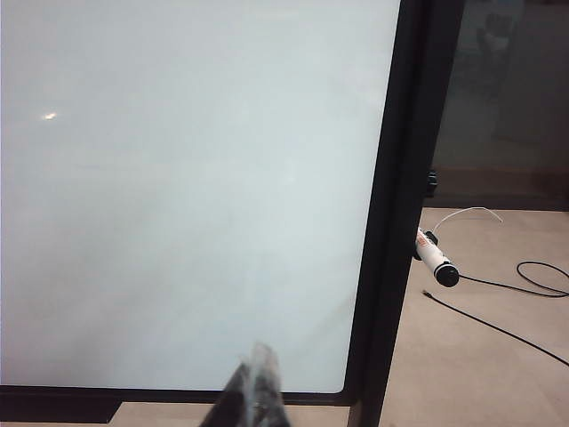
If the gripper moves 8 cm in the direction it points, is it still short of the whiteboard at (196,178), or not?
Yep
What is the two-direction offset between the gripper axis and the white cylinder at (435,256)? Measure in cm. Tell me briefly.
Shift 10.9 cm to the right and 9.5 cm down.
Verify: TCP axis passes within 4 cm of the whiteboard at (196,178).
Nope
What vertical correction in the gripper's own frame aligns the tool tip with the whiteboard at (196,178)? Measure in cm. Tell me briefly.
You'd move 5.2 cm down.
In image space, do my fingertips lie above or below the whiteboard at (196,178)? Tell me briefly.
The fingertips appear below the whiteboard at (196,178) in the picture.
